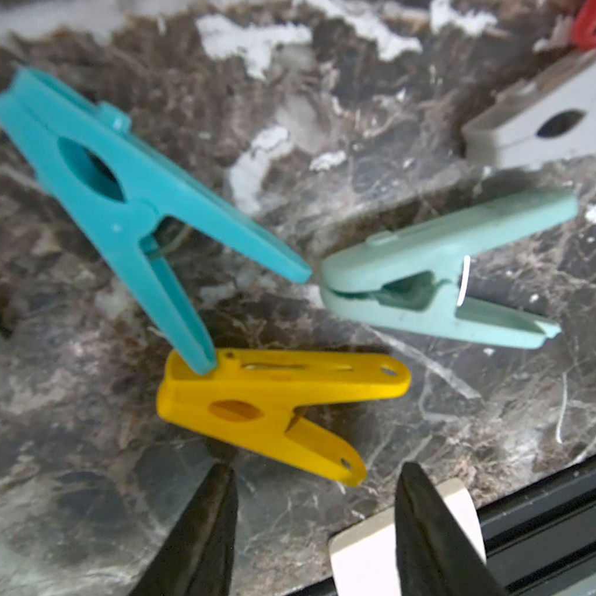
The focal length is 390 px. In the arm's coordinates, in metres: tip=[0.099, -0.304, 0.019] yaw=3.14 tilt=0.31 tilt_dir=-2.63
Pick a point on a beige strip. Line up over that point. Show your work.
Beige strip: at (368, 565)
Going straight down, the gripper lands at: (313, 487)
Offset right in the image ≈ 0.020 m
Offset up in the image ≈ -0.042 m
Image right, in the arm's axes = (cos(yaw), sin(yaw)) = (cos(3.14), sin(3.14)) = (-1.000, 0.002)
Image up, in the arm's axes = (-sin(yaw), cos(yaw)) = (-0.002, -1.000)
Move = offset right * image right + offset up * image up = 0.020 * (-1.000, 0.002) + (-0.042) * (-0.002, -1.000) = (-0.020, 0.042) m
Target = tip + move = (0.099, -0.304) + (-0.020, 0.042) = (0.079, -0.262) m
Distance to move = sqrt((-0.020)^2 + 0.042^2) = 0.047 m
Lined up already (within 0.02 m)? 0.047 >= 0.02, so no
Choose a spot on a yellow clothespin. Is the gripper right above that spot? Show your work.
Yellow clothespin: at (260, 400)
Going straight down, the gripper lands at: (313, 487)
Offset right in the image ≈ -0.011 m
Offset up in the image ≈ 0.027 m
Image right, in the arm's axes = (cos(yaw), sin(yaw)) = (cos(3.14), sin(3.14)) = (-1.000, 0.002)
Image up, in the arm's axes = (-sin(yaw), cos(yaw)) = (-0.002, -1.000)
Move = offset right * image right + offset up * image up = -0.011 * (-1.000, 0.002) + 0.027 * (-0.002, -1.000) = (0.011, -0.027) m
Target = tip + move = (0.099, -0.304) + (0.011, -0.027) = (0.110, -0.331) m
Distance to move = sqrt(0.011^2 + (-0.027)^2) = 0.029 m
Lined up (within 0.02 m)? 0.029 >= 0.02, so no
